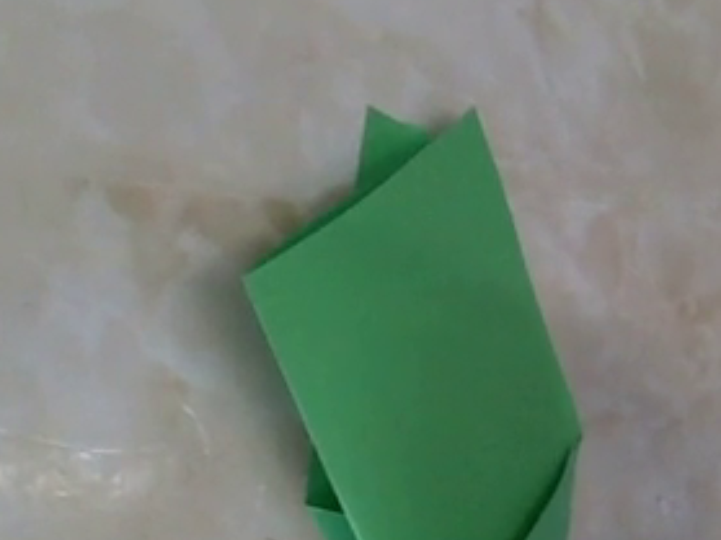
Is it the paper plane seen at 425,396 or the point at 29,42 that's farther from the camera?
the paper plane seen at 425,396
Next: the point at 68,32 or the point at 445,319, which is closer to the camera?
the point at 68,32
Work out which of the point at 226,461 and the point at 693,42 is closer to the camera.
the point at 226,461
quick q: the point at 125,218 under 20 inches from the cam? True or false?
true
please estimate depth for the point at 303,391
~8.5 inches
